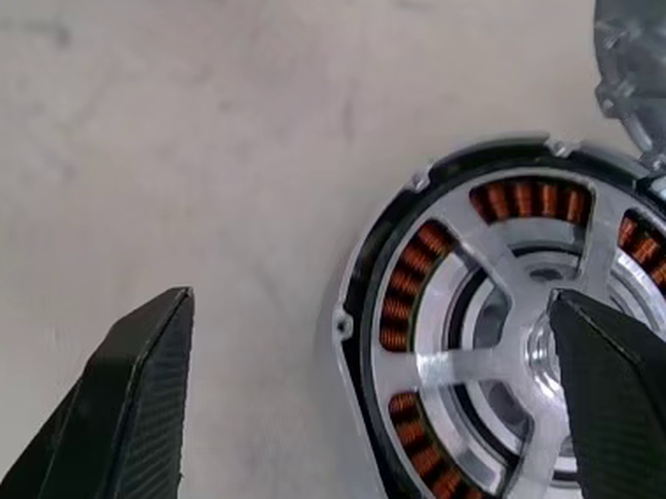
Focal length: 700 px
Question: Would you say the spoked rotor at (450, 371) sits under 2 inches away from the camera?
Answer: No

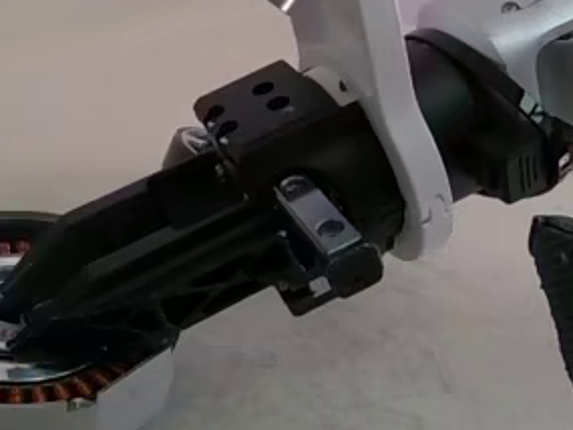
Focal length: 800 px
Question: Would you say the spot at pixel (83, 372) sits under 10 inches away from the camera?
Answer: Yes

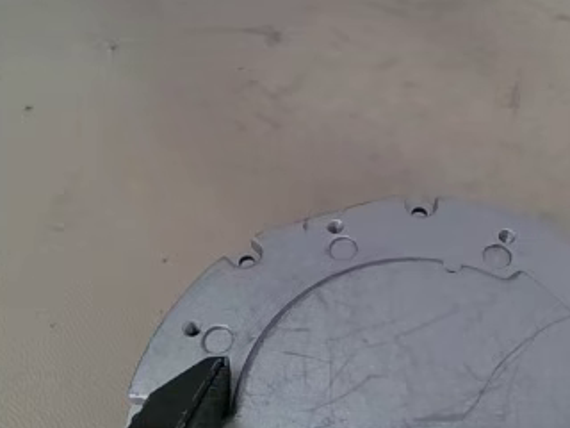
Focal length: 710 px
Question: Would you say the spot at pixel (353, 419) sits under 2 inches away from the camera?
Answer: No

